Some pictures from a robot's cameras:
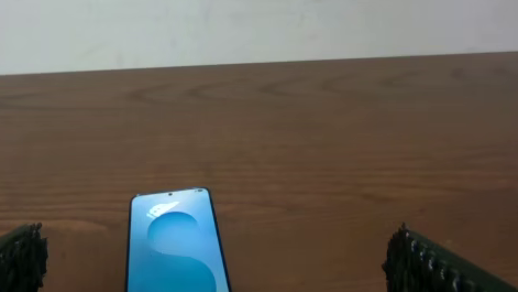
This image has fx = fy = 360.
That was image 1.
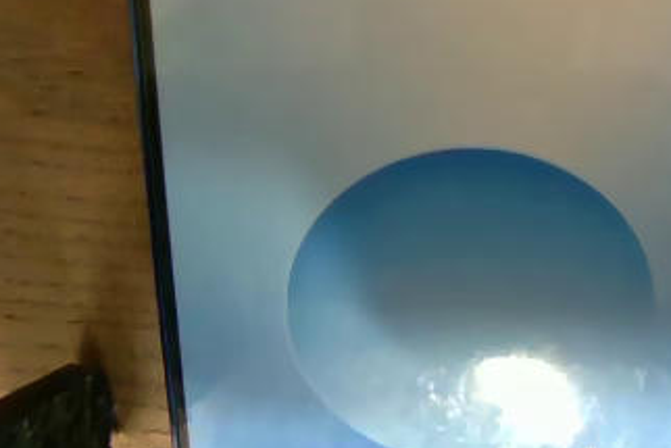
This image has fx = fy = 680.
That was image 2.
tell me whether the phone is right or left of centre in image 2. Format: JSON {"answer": "right"}
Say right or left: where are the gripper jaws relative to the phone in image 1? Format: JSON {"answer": "right"}
